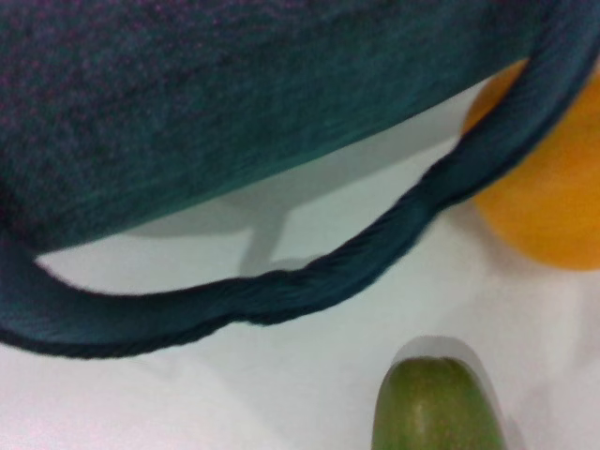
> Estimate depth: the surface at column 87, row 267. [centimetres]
20.7 centimetres
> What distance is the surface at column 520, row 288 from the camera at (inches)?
8.1 inches
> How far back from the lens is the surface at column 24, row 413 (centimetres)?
19.6 centimetres
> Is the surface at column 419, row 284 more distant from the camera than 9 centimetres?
yes
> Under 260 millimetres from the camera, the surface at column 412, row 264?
yes
